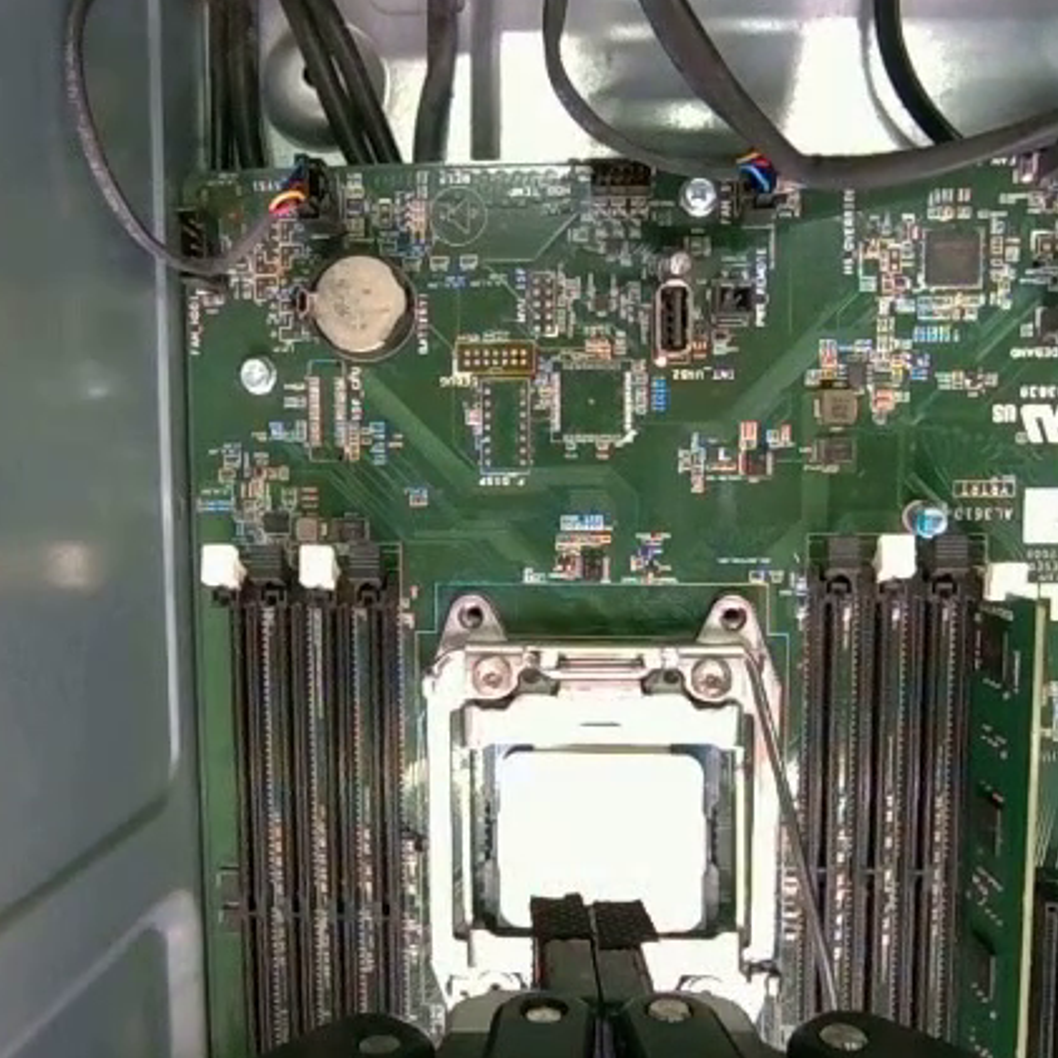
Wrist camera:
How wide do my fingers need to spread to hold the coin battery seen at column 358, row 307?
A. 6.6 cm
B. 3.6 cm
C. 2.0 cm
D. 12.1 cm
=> C
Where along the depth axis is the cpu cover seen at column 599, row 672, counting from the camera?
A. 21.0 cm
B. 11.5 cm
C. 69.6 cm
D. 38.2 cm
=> A
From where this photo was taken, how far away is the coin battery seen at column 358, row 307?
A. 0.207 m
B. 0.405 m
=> A
